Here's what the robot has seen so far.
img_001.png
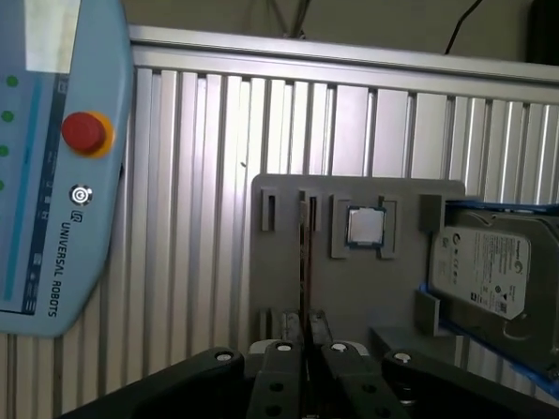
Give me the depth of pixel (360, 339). 35.4 cm
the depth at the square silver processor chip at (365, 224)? 33.8 cm
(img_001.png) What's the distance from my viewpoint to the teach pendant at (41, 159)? 29.5 cm
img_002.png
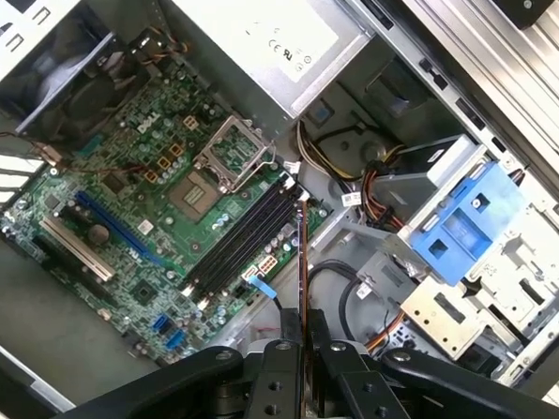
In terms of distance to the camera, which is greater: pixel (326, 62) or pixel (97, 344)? Pixel (97, 344)
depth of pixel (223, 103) 38.0 cm
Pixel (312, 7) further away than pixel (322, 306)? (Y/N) N
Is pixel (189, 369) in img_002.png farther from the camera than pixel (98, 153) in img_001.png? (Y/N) N
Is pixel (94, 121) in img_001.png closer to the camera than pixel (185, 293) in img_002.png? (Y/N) Y
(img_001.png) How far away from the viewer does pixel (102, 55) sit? 29.5 cm
